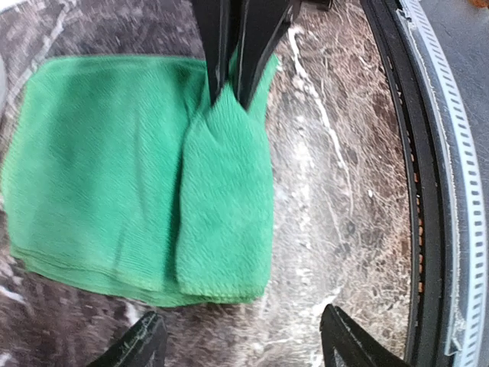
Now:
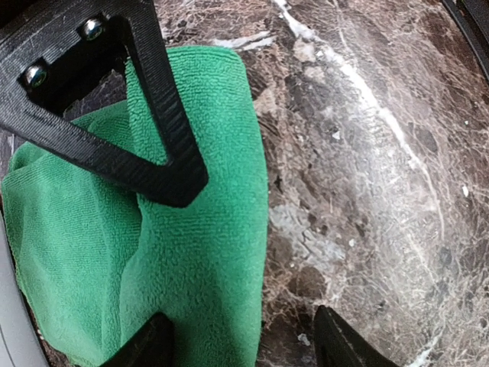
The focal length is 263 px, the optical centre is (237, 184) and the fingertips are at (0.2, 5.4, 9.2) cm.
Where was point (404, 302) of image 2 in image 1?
[320, 248]
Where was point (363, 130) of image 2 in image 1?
[316, 135]
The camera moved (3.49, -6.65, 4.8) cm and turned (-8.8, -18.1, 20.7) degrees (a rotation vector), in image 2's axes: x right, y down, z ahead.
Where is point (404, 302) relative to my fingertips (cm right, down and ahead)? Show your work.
In image 1: (320, 248)
Lens distortion: too large to triangulate
Depth ≈ 9.6 cm
Right of the camera ≈ 7.7 cm
Down from the camera ≈ 5.5 cm
From the fingertips = (right, down, depth) − fingertips = (7.7, 5.5, 9.6) − (0.2, 5.4, 9.2) = (7.5, 0.1, 0.4) cm
Between the fingers? no
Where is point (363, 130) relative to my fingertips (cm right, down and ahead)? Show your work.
In image 1: (316, 135)
Lens distortion: noticeable, but triangulation still works here
Without the rotation = (316, 135) rotated by (8.8, 18.1, -20.7) degrees = (388, 33)
Disparity in y = 33 − 130 = -97 px
Pixels from centre = 33 − 184 = -151 px
Depth = (focal length × move down − pixels from centre × move ahead) / disparity = (263 × (-6.65) − (-151) × 4.8) / (-97) = (-1748.95 − (-724.8)) / (-97) = -1024.15 / (-97) = 10.6 cm
Right of the camera ≈ 5.6 cm
Down from the camera ≈ -2.4 cm
From the fingertips = (right, down, depth) − fingertips = (5.6, -2.4, 10.6) − (0.2, 5.4, 9.2) = (5.4, -7.8, 1.4) cm
Between the fingers? no
